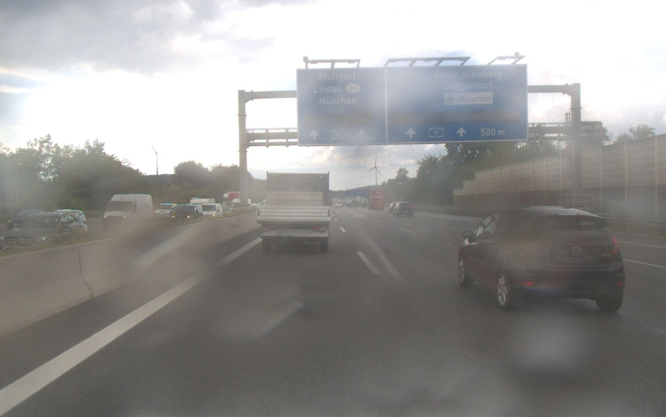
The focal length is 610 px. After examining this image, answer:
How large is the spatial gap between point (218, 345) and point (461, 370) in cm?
256

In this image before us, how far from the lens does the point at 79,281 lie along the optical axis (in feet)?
30.5

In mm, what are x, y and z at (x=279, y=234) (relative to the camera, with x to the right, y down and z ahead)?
(-1389, 638, 15800)

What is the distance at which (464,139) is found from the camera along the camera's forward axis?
45.5m

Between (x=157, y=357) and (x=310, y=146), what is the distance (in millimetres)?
39717

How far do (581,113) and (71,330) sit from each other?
46.6 meters

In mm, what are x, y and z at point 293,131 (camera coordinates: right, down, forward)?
(-2917, -5415, 45296)

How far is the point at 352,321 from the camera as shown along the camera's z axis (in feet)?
26.2

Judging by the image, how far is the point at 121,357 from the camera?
6.09 meters

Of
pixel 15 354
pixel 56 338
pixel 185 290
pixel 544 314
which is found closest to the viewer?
pixel 15 354

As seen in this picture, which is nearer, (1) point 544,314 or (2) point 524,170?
(1) point 544,314

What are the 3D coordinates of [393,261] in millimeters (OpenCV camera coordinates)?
(1578, 1321, 16084)

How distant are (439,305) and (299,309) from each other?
2.14 meters

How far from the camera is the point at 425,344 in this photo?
6.67 m

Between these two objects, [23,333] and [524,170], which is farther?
[524,170]

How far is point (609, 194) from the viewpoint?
1818 inches

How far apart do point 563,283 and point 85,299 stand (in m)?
6.65

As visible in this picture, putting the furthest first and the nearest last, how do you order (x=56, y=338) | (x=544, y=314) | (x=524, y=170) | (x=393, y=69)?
(x=524, y=170) > (x=393, y=69) > (x=544, y=314) > (x=56, y=338)

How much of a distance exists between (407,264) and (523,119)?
1310 inches

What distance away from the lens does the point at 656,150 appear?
3956 cm

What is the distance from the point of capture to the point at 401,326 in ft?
25.2

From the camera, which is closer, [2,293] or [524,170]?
[2,293]

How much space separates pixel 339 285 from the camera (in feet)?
38.1
